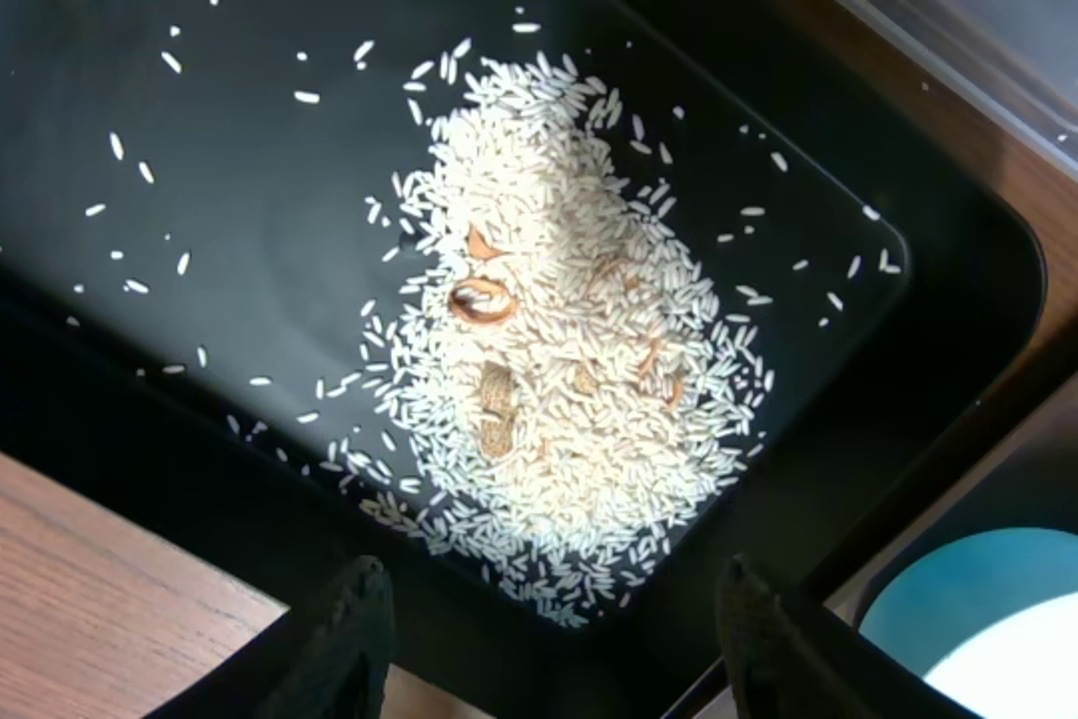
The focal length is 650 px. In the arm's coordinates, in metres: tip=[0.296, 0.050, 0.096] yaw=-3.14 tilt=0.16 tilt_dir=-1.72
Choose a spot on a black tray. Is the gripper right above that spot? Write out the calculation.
Black tray: at (32, 386)
Spot straight below the gripper: (539, 375)
Error right in the image ≈ -0.139 m
Error up in the image ≈ 0.000 m
Image right, in the arm's axes = (cos(yaw), sin(yaw)) = (cos(-3.14), sin(-3.14)) = (-1.000, -0.002)
Image up, in the arm's axes = (-sin(yaw), cos(yaw)) = (0.002, -1.000)
Move = error right * image right + error up * image up = -0.139 * (-1.000, -0.002) + 0.000 * (0.002, -1.000) = (0.139, 0.000) m
New position = tip + move = (0.296, 0.050) + (0.139, 0.000) = (0.435, 0.050) m
Length of the move = sqrt(0.139^2 + 0.000^2) = 0.139 m
Lined up (within 0.02 m)? 0.139 >= 0.02, so no
